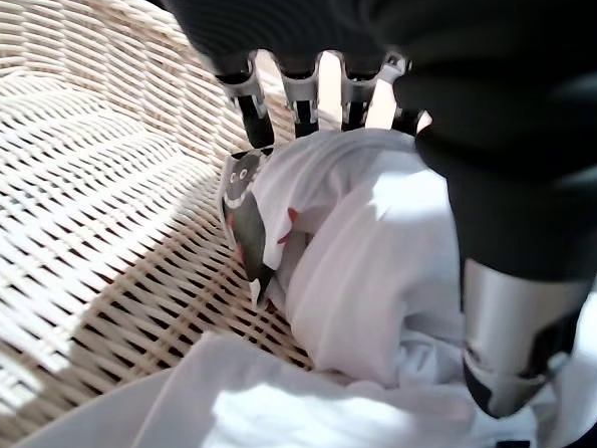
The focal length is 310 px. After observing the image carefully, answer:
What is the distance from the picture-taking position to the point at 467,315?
0.069m

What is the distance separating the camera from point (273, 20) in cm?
7.1

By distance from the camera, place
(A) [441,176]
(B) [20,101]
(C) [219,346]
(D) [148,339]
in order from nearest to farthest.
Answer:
(A) [441,176]
(C) [219,346]
(D) [148,339]
(B) [20,101]

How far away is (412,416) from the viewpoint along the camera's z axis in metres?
0.081

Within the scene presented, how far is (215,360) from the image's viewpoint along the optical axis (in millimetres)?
84

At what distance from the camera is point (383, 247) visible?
0.097m

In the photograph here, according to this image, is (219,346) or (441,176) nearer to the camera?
(441,176)

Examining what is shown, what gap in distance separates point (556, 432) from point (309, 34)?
13.7 centimetres

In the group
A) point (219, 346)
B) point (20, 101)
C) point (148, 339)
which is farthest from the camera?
point (20, 101)

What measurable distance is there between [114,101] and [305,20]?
0.237 meters

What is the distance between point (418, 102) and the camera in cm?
5.8

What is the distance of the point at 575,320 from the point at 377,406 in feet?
0.164

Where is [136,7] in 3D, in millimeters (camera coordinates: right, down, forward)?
(-107, -144, 221)

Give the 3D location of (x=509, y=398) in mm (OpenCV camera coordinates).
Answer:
(50, 41, 71)

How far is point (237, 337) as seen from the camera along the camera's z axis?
0.471 ft

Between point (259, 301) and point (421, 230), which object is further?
point (259, 301)

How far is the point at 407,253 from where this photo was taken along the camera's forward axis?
0.093 m

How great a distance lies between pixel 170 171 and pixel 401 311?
19.4cm

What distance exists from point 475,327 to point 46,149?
0.796 feet

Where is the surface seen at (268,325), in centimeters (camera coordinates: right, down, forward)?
(-1.5, 5.1, 15.4)

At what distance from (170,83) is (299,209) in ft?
0.593

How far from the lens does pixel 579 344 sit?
0.301 ft

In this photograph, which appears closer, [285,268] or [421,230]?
[421,230]
